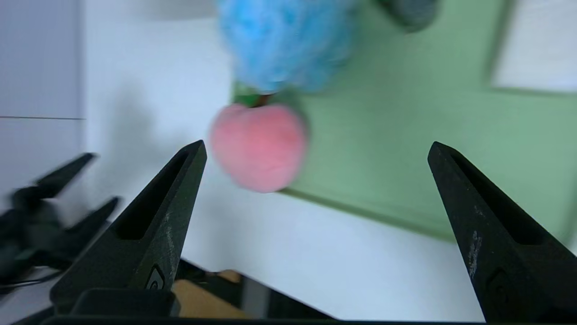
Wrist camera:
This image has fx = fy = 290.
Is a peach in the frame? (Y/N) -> Y.
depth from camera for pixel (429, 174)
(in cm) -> 30.0 cm.
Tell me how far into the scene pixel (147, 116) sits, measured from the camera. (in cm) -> 52.0 cm.
